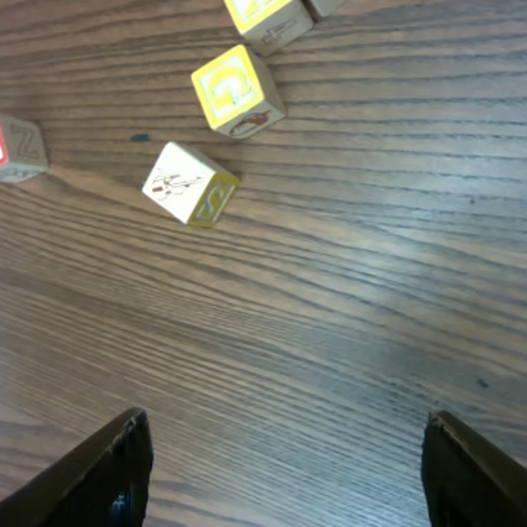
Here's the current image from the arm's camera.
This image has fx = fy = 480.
From the camera's view, the pale violin block at pixel (283, 27) is on which side of the yellow-faced cube at pixel (192, 185): right or left? -> Right
From the viewpoint of someone looking back toward the camera, is the pale violin block at pixel (283, 27) right of the yellow-faced cube at pixel (192, 185)? -> No
